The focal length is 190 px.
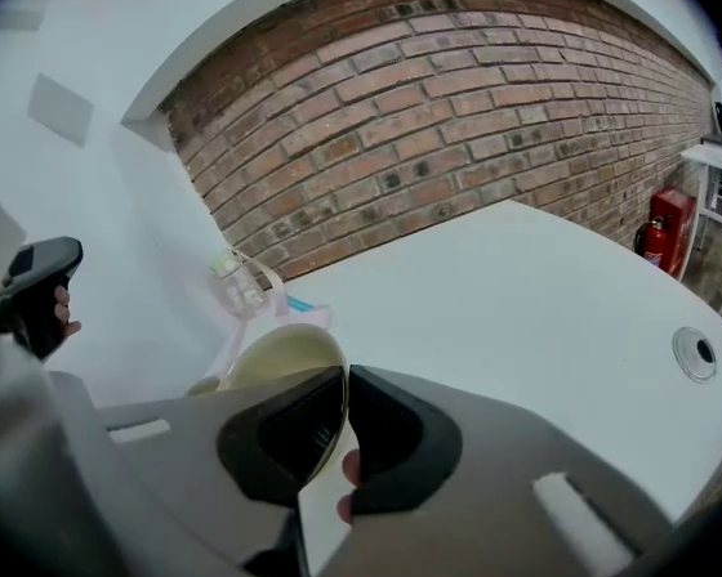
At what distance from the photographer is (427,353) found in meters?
0.22

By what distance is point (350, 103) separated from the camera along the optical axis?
0.33m

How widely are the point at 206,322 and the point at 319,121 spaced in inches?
22.30

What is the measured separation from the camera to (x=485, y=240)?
0.35 m

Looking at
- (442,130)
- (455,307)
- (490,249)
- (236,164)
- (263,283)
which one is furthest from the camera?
(263,283)

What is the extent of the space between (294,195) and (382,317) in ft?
1.23

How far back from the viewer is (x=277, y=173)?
412 millimetres

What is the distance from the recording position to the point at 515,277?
247 mm

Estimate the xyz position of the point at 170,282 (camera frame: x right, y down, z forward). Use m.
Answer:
(-0.444, -0.005, 0.339)

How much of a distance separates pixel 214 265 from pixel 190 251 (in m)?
0.11

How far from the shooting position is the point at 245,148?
372 millimetres

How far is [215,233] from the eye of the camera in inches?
18.78

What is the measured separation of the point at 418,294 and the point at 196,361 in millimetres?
532

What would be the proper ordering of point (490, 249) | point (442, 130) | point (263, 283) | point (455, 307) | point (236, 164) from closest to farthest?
1. point (455, 307)
2. point (490, 249)
3. point (442, 130)
4. point (236, 164)
5. point (263, 283)

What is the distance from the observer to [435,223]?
1.589ft

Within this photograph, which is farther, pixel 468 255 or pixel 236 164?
pixel 236 164

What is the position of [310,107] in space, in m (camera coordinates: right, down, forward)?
(-0.112, -0.415, 0.330)

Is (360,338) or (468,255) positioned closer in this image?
(360,338)

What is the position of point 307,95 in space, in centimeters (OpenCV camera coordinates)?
(-11.7, -44.0, 31.4)

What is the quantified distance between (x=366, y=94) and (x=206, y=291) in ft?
2.05

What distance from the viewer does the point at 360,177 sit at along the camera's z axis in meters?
0.42

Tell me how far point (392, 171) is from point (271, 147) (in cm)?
30.6
